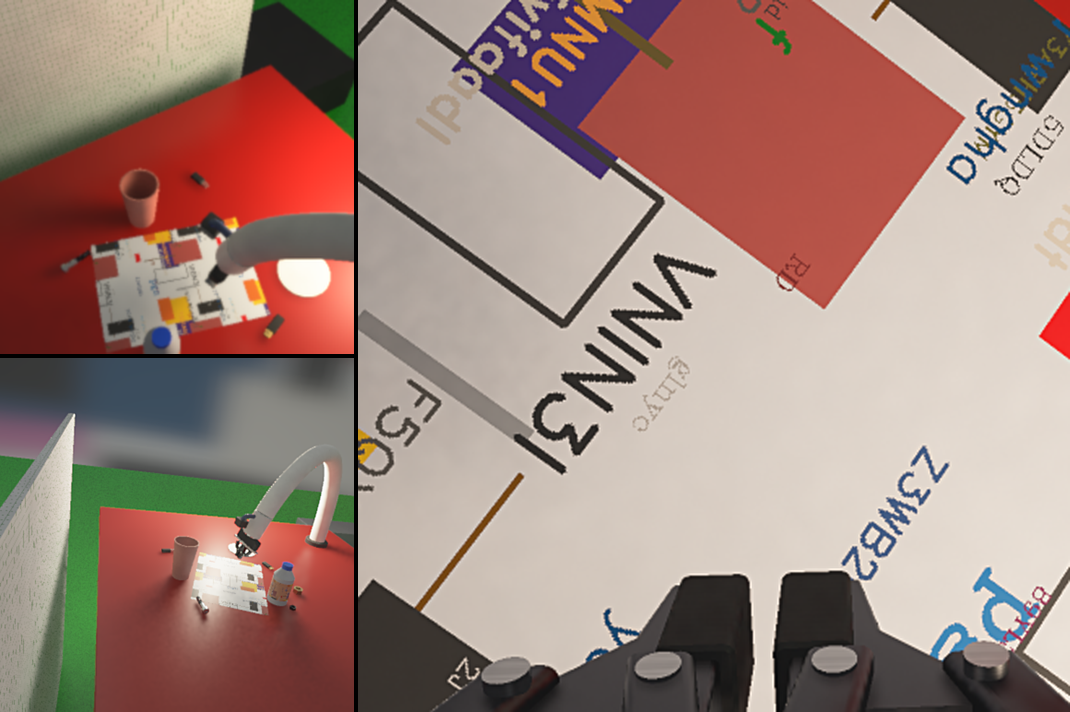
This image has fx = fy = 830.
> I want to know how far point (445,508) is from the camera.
About 15 centimetres
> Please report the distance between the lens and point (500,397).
About 16 centimetres
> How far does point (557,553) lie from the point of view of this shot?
About 15 centimetres
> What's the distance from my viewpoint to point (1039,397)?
About 15 centimetres
